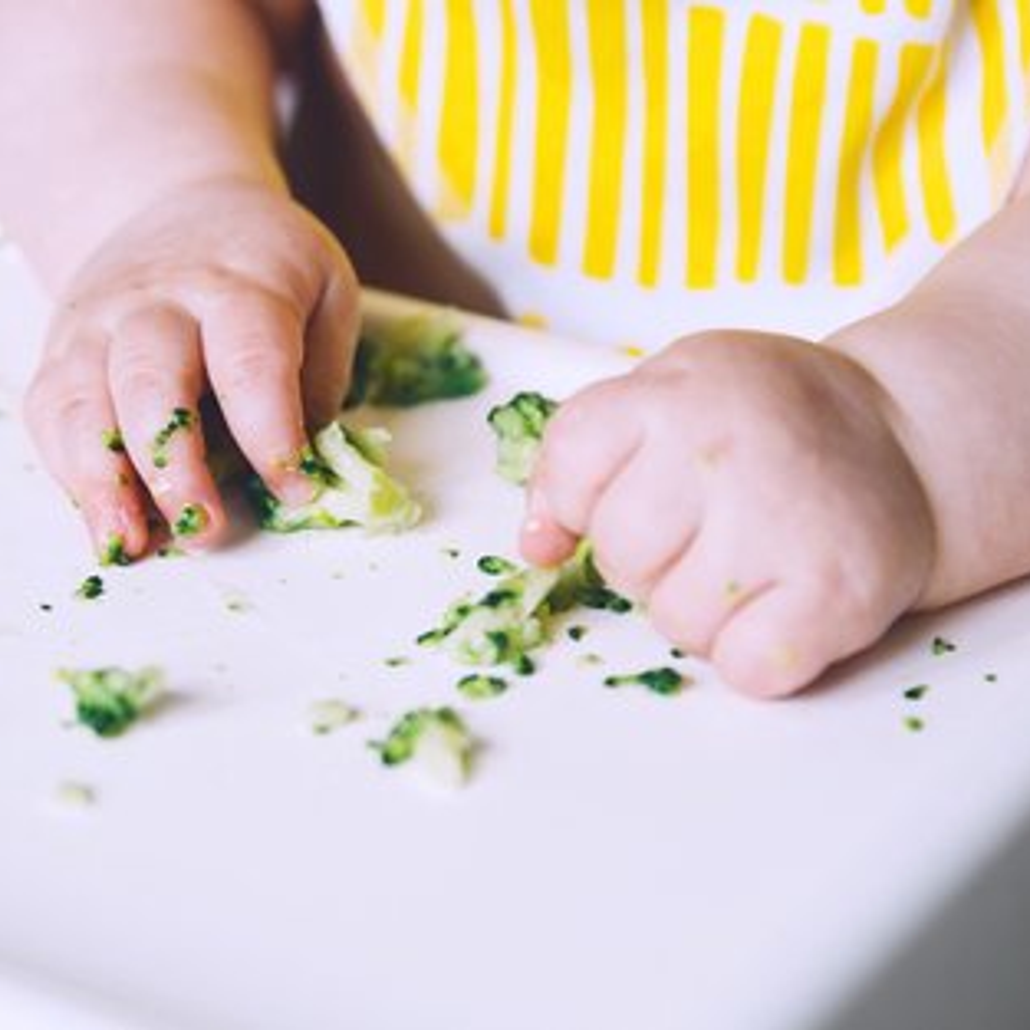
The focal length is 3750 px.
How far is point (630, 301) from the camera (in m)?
0.724
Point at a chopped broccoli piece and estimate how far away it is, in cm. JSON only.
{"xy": [521, 613], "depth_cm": 53.2}
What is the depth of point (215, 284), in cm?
59.0
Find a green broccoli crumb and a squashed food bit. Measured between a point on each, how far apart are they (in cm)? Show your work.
Green broccoli crumb: pixel (412, 363), depth ≈ 60.6 cm
Squashed food bit: pixel (343, 488), depth ≈ 56.2 cm
Difference in the image plane ≈ 2.4 cm
Depth difference = 60.6 - 56.2 = 4.4 cm
Straight-line distance = √(difference in the image plane² + depth difference²) = √(2.4² + 4.4²) = 5.0 cm
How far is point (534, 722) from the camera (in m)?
0.511
